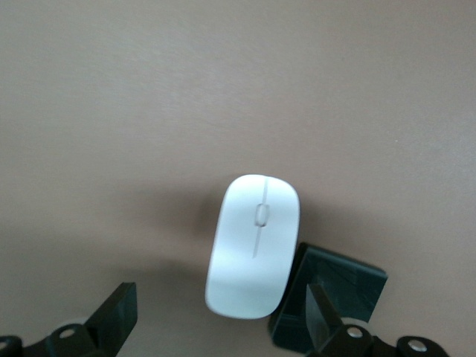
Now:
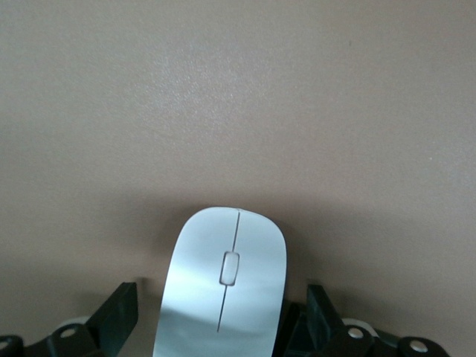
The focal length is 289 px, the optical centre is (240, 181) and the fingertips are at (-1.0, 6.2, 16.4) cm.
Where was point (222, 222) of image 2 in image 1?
[255, 183]
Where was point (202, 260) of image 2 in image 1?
[242, 211]
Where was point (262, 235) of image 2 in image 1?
[284, 194]
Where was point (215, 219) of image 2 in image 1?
[250, 181]
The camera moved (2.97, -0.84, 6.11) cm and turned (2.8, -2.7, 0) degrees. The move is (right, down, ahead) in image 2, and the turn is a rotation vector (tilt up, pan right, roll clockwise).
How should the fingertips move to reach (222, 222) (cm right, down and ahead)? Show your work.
Match in image 1: (255, 183)
Lens distortion: small
With the camera's turn undone = (255, 183) rotated by (-2.8, 2.7, 0) degrees = (269, 197)
Disparity in x = 269 − 222 = 47 px
Pixels from centre = 269 − 240 = 29 px
Depth = (focal length × move right − pixels from centre × move ahead) / disparity = (289 × 2.97 − 29 × 6.11) / 47 = (858.33 − 177.19) / 47 = 681.14 / 47 = 14.5 cm
Right of the camera = (x − centre x) × depth / focal length = (222 − 240) × 14.5 / 289 = -0.9 cm
Down from the camera = (y − centre y) × depth / focal length = (222 − 181) × 14.5 / 289 = 2.1 cm
Offset = (right, down, depth) − fingertips = (-0.9, 2.1, 14.5) − (-1.0, 6.2, 16.4) = (0.1, -4.1, -1.9) cm
Between the fingers? no
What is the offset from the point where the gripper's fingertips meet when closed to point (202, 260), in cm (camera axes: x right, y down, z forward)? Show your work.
Match in image 1: (242, 211)
Lens distortion: small
With the camera's turn undone = (242, 211) rotated by (-2.8, 2.7, 0) degrees = (256, 225)
Disparity in x = 256 − 202 = 54 px
Pixels from centre = 256 − 240 = 16 px
Depth = (focal length × move right − pixels from centre × move ahead) / disparity = (289 × 2.97 − 16 × 6.11) / 54 = (858.33 − 97.76) / 54 = 760.57 / 54 = 14.1 cm
Right of the camera = (x − centre x) × depth / focal length = (202 − 240) × 14.1 / 289 = -1.9 cm
Down from the camera = (y − centre y) × depth / focal length = (260 − 181) × 14.1 / 289 = 3.9 cm
Offset = (right, down, depth) − fingertips = (-1.9, 3.9, 14.1) − (-1.0, 6.2, 16.4) = (-0.9, -2.3, -2.3) cm
Between the fingers? no
